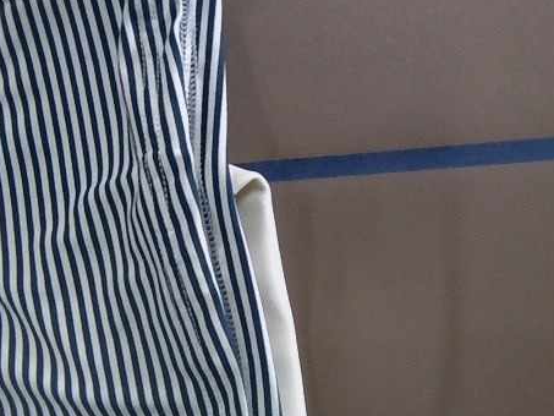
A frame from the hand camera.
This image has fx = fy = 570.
**Distance of point <86, 154> from camera < 24 inches?
1. Yes
2. No**
1

**Checking: how far is point <174, 70> from point <253, 107>?
1. 1.5 inches
2. 2.6 inches**
1

**Along the viewing direction, how far away is point <174, 70>?
1. 6.6 inches
2. 9.8 inches**
2

**Point <524, 228> to point <325, 240>, how far?
1. 3.4 inches
2. 9.8 inches
3. 2.0 inches
4. 5.8 inches**
1

**Report the depth value at point <524, 228>.
1. 17.5 inches
2. 5.6 inches
3. 3.2 inches
4. 9.9 inches**
4

